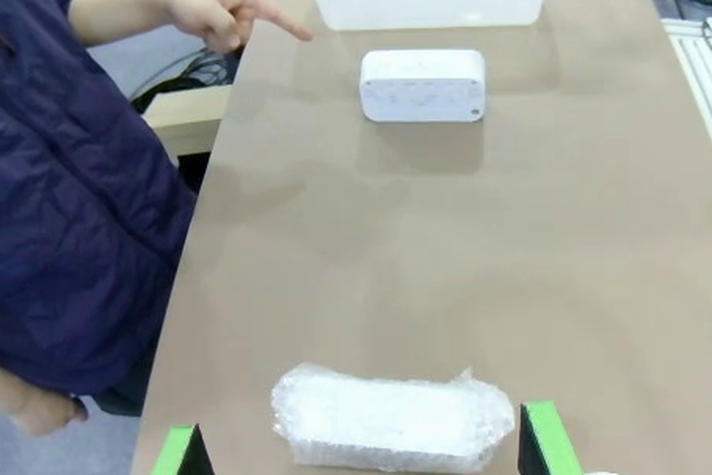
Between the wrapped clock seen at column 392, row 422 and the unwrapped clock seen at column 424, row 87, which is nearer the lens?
the wrapped clock
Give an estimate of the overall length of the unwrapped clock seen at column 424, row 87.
134 mm
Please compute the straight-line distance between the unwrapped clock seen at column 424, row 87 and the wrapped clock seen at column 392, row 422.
360 mm
